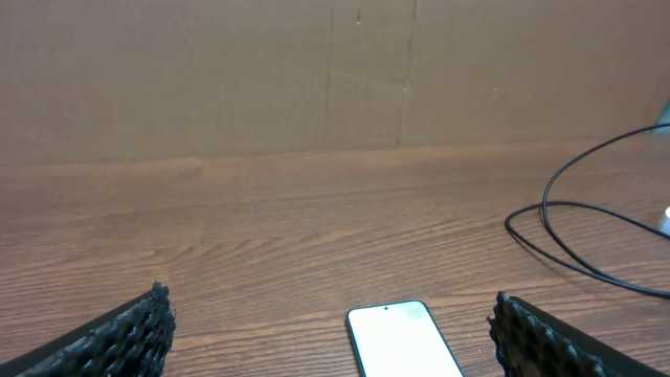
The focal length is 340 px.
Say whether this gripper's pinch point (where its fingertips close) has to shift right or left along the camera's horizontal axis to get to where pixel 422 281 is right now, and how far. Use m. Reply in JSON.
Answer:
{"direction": "right", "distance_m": 0.090}

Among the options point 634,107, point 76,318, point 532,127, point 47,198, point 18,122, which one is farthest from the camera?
point 634,107

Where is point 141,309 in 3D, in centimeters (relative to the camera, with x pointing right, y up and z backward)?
(-4.7, -2.9, -8.1)

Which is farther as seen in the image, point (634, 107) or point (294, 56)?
point (634, 107)

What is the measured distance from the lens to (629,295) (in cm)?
34.6

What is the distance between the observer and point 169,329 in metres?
0.095

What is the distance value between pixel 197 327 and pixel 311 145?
0.403m

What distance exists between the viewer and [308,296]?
0.324m

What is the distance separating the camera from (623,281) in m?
0.363

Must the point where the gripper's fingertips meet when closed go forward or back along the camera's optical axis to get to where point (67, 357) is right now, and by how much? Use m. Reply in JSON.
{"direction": "back", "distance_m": 0.035}

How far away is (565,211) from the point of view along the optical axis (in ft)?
1.607

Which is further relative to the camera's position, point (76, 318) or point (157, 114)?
point (157, 114)

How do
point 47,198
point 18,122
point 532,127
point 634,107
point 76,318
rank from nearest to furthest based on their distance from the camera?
point 76,318
point 47,198
point 18,122
point 532,127
point 634,107

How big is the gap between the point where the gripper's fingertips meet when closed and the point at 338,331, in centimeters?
21.5

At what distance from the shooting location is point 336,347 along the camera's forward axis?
0.913 ft

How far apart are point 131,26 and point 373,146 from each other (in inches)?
17.10

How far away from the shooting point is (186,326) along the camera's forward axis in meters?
0.288

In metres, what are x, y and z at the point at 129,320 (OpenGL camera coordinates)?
(-0.047, -0.030, -0.077)

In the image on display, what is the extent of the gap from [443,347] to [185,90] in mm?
506

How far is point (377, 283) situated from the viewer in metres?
0.344

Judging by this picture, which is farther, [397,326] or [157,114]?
[157,114]

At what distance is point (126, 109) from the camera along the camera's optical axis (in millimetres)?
528

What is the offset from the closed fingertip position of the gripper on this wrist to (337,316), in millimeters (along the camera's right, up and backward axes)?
(2, -81, -210)

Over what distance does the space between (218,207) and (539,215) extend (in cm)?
44.3

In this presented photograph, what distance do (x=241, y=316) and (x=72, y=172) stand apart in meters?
0.411

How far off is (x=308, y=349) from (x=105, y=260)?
0.786ft

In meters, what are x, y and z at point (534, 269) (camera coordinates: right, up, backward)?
(0.220, -0.089, -0.374)
